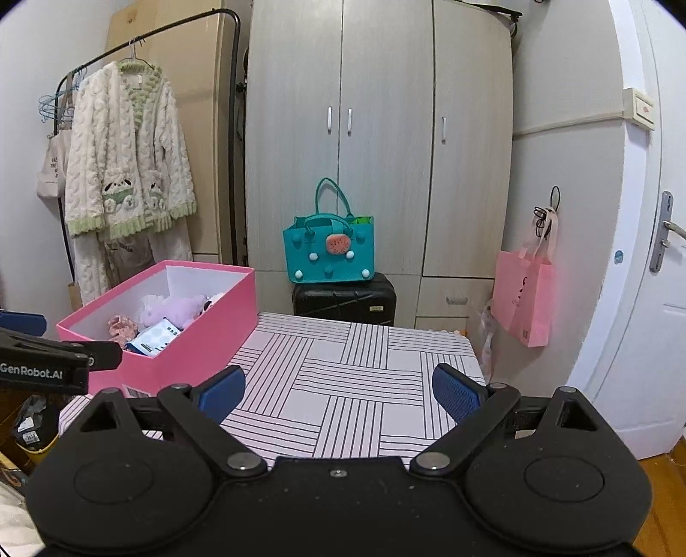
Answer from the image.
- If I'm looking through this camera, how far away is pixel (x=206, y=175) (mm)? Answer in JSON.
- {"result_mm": 1207}
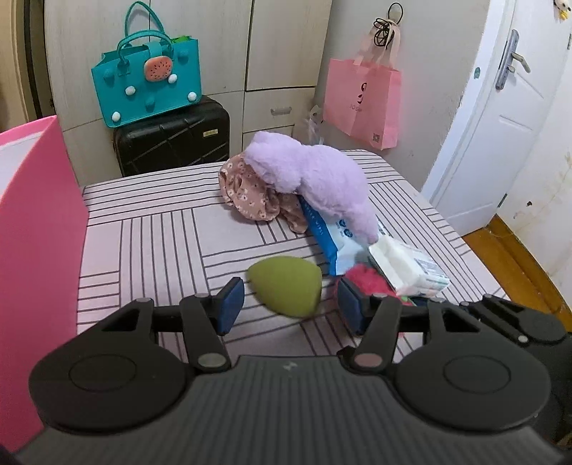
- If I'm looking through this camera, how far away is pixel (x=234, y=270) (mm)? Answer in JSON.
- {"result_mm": 204}
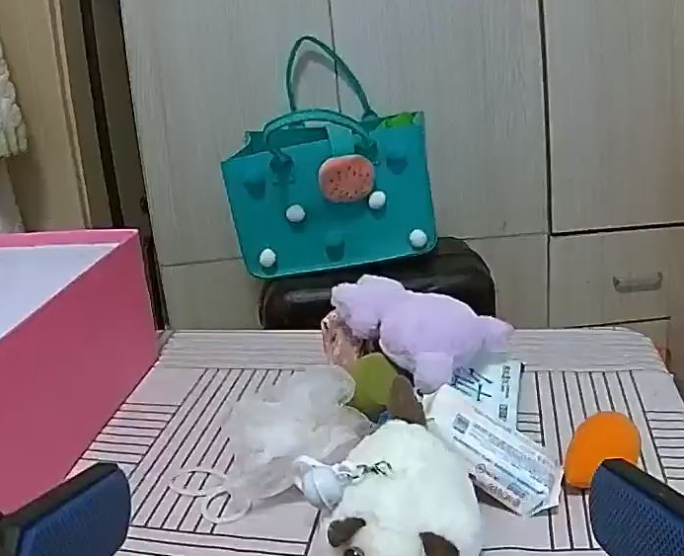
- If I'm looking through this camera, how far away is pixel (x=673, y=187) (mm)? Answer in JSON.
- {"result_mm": 1250}
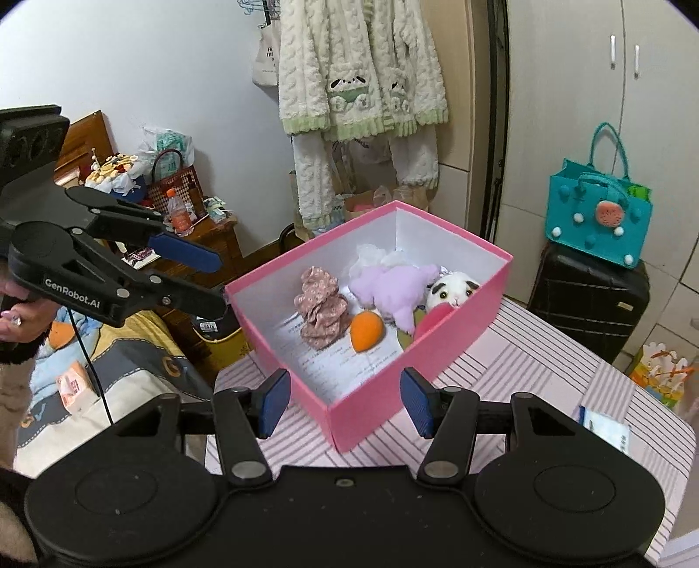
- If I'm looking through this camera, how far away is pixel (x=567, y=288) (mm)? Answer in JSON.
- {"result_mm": 744}
